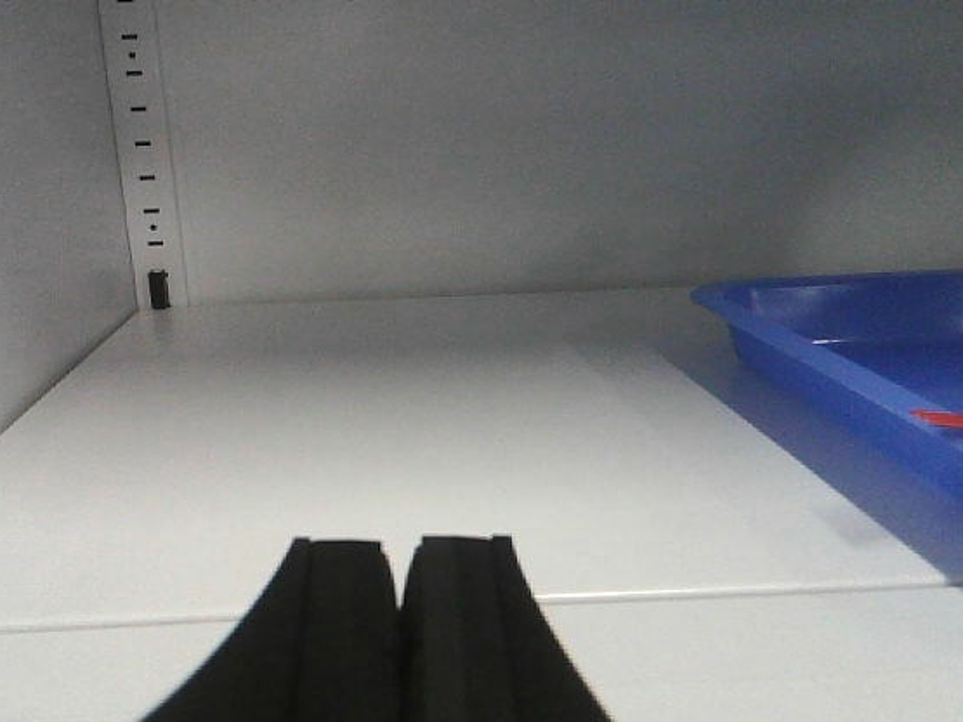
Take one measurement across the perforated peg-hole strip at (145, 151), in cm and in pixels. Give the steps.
Real size: about 3.0 cm
Opposite edges: (118, 155), (168, 149)
Size in pixels = sqrt((168 - 118)^2 + (155 - 149)^2) = 50 px
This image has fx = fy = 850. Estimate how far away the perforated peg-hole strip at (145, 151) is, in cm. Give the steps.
Distance from the camera = focal length * real size / size in pixels = 850 * 3.0 / 50 = 51.0 cm
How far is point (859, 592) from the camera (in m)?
0.215
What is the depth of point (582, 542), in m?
0.244
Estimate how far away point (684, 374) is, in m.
0.386
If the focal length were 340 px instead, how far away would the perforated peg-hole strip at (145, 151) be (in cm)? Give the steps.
Distance from the camera = focal length * real size / size in pixels = 340 * 3.0 / 50 = 20.4 cm
